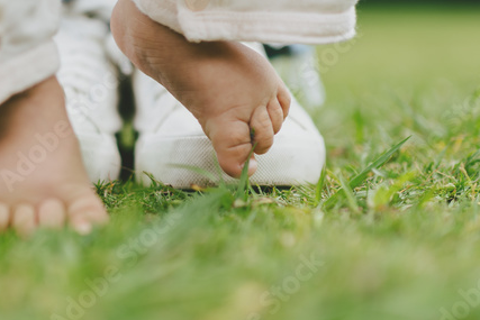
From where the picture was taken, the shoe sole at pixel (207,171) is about 652 millimeters away.
